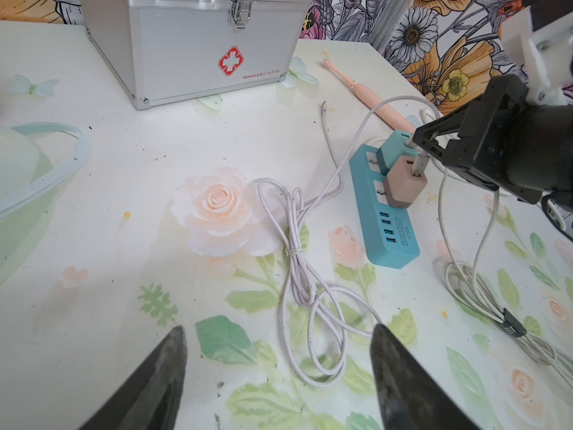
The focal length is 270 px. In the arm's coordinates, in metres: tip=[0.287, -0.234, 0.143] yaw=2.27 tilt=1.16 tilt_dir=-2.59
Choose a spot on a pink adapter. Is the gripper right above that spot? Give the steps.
Pink adapter: at (403, 186)
Spot straight below the gripper: (222, 381)
Gap right in the picture ≈ 0.182 m
Gap up in the picture ≈ 0.180 m
Picture right, in the arm's axes = (cos(yaw), sin(yaw)) = (cos(2.27), sin(2.27)) = (-0.644, 0.765)
Picture up, in the arm's axes = (-sin(yaw), cos(yaw)) = (-0.765, -0.644)
Move = gap right × picture right + gap up × picture up = 0.182 × (-0.644, 0.765) + 0.180 × (-0.765, -0.644) = (-0.255, 0.023) m
New position = tip + move = (0.287, -0.234) + (-0.255, 0.023) = (0.032, -0.211) m
Distance to move = √((-0.255)² + 0.023²) = 0.256 m
Lined up (within 0.02 m)? 0.256 ≥ 0.02, so no
